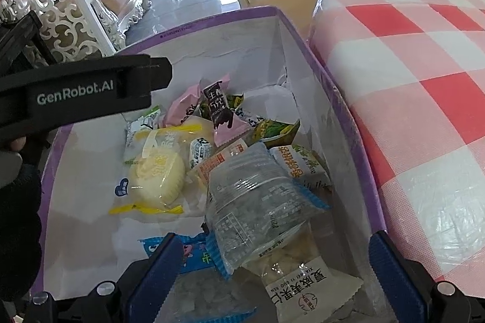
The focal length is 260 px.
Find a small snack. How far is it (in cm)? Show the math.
Pixel: (298, 161)
Endpoints: (283, 145), (324, 186)
Size in the image = √((324 - 283)² + (186 - 145)²) = 58 px
True size ≈ 5.4 cm
Distance = focal length × true size / size in the image = 260 × 5.4 / 58 = 24.2 cm
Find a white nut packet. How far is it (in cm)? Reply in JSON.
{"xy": [305, 290], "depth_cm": 16.6}
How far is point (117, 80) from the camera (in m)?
0.073
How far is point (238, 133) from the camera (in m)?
0.276
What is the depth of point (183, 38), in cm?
27.1
